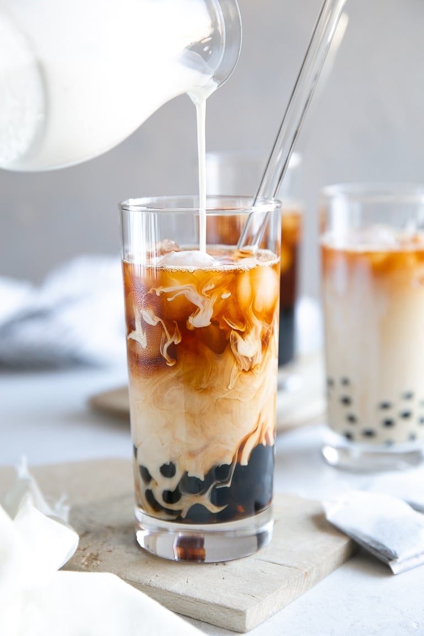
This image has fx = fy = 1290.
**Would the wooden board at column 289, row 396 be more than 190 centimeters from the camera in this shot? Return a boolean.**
False

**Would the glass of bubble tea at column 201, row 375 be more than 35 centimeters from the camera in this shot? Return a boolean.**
True

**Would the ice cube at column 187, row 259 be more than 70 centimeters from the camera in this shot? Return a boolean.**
False

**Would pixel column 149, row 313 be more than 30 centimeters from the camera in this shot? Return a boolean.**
True

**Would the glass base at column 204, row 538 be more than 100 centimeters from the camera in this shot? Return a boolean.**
False

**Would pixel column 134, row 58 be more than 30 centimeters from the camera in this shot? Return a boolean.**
True

